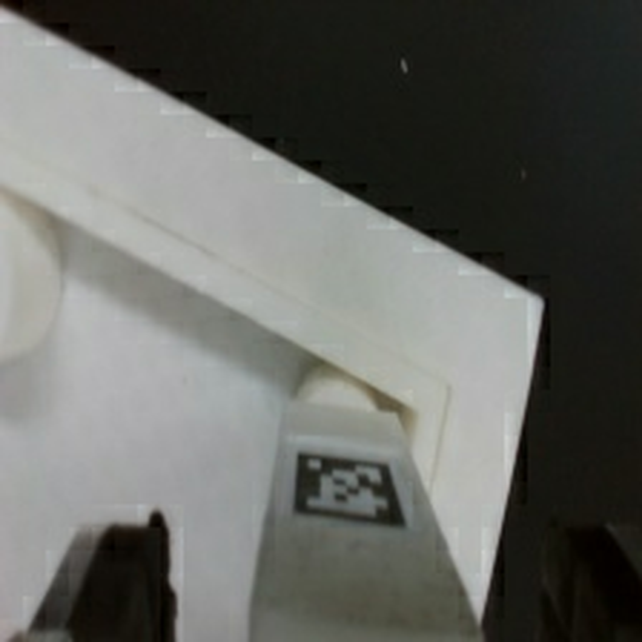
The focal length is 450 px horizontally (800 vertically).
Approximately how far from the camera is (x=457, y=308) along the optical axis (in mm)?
123

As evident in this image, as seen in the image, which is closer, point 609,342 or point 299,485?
point 299,485

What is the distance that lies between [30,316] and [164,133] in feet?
0.196

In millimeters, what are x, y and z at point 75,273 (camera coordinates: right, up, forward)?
(-84, 8, 153)

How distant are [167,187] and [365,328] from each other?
5.8 cm

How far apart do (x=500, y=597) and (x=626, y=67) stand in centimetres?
10.7

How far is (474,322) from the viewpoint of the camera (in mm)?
123

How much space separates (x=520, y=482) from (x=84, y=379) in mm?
150

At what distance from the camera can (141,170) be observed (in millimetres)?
124

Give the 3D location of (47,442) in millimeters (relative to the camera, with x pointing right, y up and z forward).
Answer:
(-96, -25, 157)

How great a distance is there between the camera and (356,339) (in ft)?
0.410

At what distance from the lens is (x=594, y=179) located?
0.148 m

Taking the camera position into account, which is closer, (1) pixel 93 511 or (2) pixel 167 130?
(2) pixel 167 130

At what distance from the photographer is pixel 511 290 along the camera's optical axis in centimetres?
12.3

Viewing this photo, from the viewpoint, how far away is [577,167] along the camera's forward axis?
0.485 ft

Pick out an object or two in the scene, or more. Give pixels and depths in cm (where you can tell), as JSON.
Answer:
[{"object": "panel", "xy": [202, 302]}, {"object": "leg", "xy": [353, 494], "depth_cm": 8.6}]

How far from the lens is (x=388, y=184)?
0.491 feet

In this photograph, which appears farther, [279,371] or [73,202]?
[279,371]
